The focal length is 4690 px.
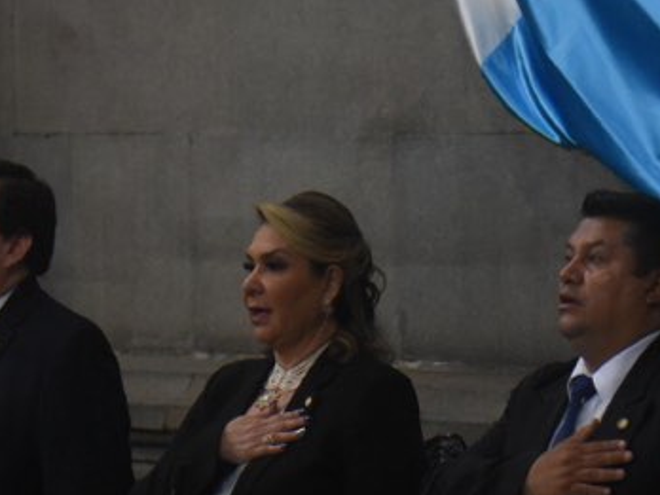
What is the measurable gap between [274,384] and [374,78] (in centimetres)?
282

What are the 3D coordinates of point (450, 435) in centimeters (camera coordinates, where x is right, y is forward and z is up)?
(25, 990, -40)

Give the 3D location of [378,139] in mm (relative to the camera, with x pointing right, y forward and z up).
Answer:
(124, 11999, 276)

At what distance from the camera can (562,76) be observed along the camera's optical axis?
1111 cm

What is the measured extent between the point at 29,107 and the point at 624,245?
185 inches

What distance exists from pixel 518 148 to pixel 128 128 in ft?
5.03

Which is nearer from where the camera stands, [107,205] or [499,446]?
[499,446]

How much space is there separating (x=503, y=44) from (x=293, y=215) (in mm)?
2278

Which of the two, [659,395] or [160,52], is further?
[160,52]

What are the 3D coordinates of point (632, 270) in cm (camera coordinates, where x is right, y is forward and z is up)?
(55, 859, -4)

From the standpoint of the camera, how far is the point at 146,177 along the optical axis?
41.6ft

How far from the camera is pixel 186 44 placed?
12552 mm

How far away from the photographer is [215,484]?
9146 millimetres

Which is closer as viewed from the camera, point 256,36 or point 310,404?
point 310,404

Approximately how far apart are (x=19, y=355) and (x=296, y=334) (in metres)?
0.84

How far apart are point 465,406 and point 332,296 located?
2.19 meters

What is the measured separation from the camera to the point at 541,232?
1157 centimetres

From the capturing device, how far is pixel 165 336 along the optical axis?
12.7 metres

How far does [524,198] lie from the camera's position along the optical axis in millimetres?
11596

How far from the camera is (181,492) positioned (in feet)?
29.8

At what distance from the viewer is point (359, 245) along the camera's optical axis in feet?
30.3
